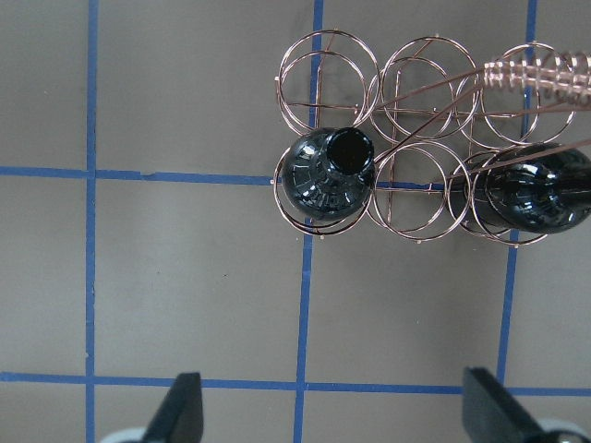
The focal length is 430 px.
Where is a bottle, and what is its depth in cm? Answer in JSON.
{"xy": [329, 170], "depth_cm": 23.2}
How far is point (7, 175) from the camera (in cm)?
47.0
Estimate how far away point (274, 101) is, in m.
0.471
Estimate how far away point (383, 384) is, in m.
0.505
